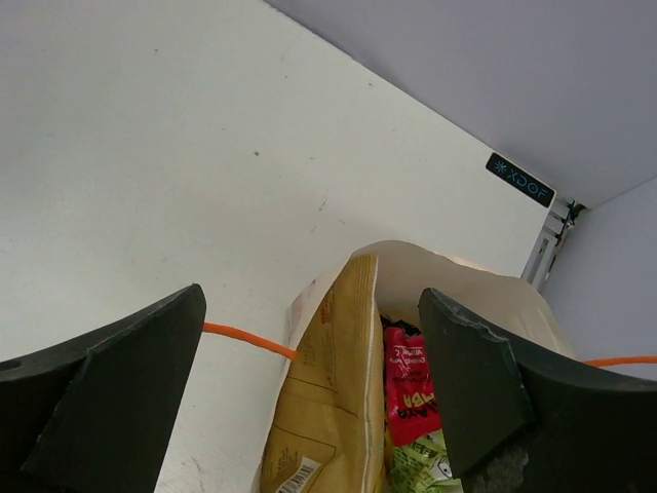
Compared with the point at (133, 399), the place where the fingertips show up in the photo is higher.
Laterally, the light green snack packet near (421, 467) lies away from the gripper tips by 3 in to the right.
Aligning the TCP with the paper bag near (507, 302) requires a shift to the right.
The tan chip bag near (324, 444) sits 6 in from the gripper's fingertips.
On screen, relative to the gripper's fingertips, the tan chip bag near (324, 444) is lower.
